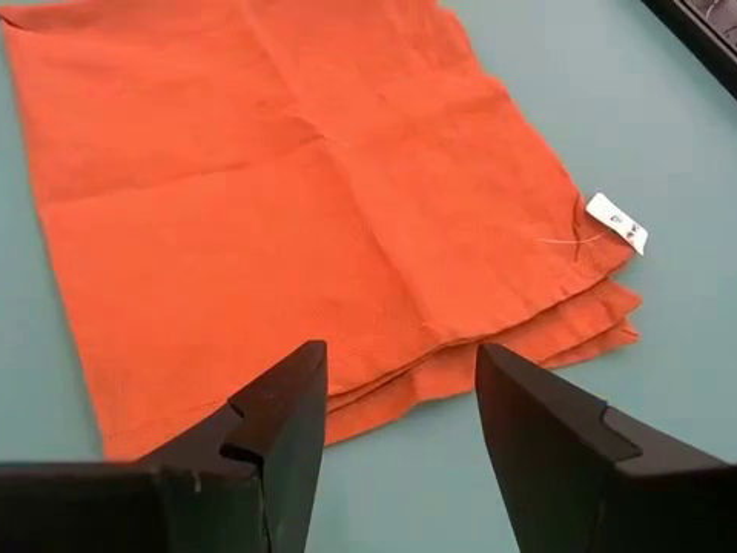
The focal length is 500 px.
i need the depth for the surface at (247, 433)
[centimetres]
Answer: It's roughly 6.4 cm from the lens.
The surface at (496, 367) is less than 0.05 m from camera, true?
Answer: no
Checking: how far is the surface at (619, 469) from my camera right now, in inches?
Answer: Around 2.3 in.
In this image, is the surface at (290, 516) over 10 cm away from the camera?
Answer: no
